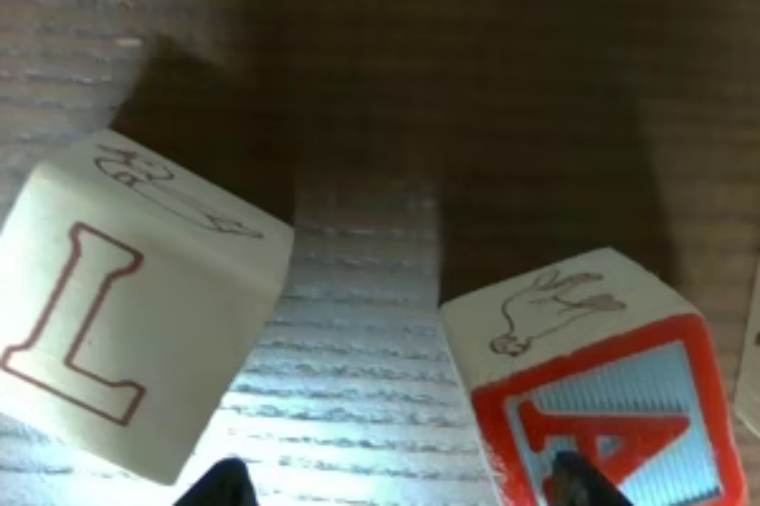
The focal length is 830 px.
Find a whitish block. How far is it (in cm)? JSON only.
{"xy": [578, 340], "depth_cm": 9.8}
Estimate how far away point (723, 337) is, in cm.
13.0
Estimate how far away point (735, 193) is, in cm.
12.5
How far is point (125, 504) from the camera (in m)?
0.130
